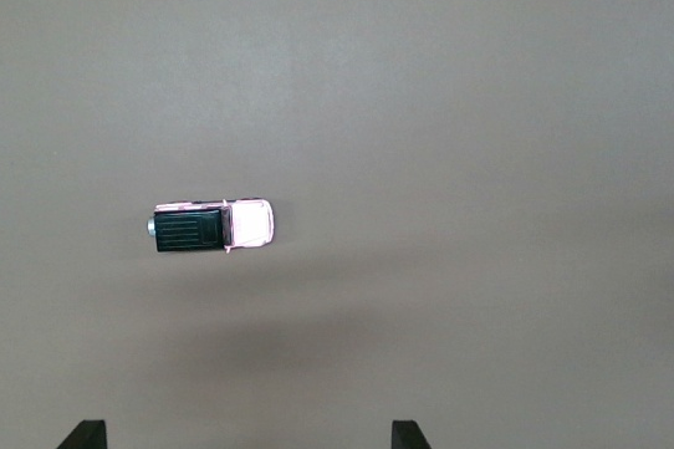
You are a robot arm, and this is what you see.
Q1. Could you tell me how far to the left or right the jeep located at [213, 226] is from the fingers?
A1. 60 mm to the left

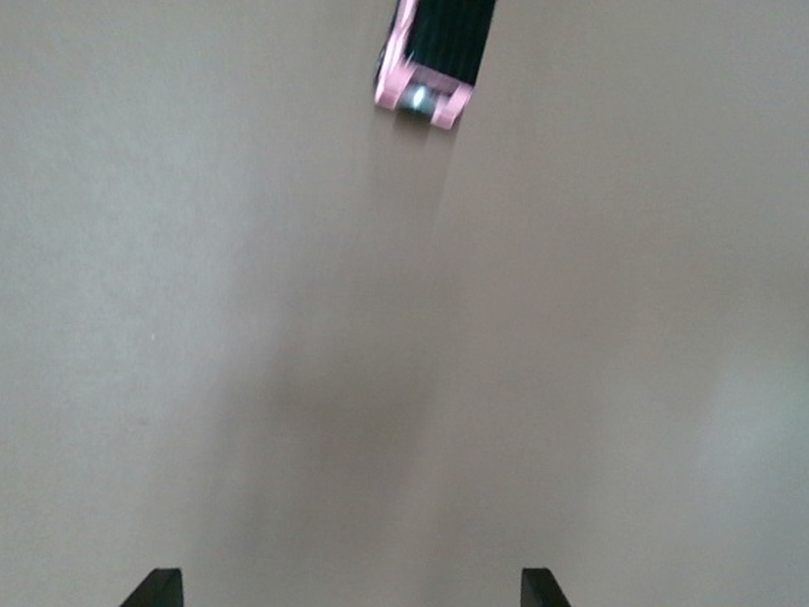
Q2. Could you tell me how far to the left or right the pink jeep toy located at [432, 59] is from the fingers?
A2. 32 mm to the right

